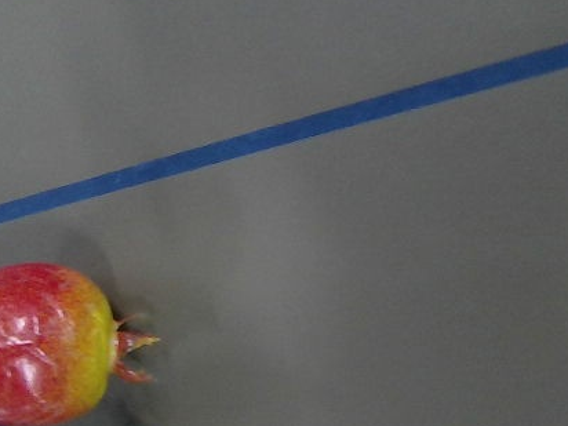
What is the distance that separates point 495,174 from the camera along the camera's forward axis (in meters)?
0.273

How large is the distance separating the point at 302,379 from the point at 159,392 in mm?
77

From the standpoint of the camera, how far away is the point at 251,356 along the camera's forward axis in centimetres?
31.2

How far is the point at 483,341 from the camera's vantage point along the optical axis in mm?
280

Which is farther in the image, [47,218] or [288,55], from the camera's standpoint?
[47,218]

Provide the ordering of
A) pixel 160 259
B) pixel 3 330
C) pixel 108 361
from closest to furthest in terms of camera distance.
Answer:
pixel 3 330 < pixel 108 361 < pixel 160 259

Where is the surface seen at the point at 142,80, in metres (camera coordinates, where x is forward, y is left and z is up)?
(0.315, 0.070, 0.066)

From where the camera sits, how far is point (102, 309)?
0.292 meters

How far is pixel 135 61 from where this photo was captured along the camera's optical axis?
0.315m

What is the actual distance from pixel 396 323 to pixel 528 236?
0.069m

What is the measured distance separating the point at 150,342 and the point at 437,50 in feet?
0.641

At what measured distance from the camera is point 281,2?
29.2 centimetres

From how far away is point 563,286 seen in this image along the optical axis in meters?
0.269

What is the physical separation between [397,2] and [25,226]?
0.733 feet

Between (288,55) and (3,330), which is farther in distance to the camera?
(288,55)

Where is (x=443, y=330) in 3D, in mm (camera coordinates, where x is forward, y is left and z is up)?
(285, -71, -52)

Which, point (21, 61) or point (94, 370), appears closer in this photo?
point (94, 370)

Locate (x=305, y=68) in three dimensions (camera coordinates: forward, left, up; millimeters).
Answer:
(292, -10, 67)

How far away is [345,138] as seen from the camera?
0.289m

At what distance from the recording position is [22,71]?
334 mm

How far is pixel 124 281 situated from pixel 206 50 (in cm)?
12.4

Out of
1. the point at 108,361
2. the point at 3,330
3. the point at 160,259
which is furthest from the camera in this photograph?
the point at 160,259

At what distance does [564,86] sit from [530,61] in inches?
0.68
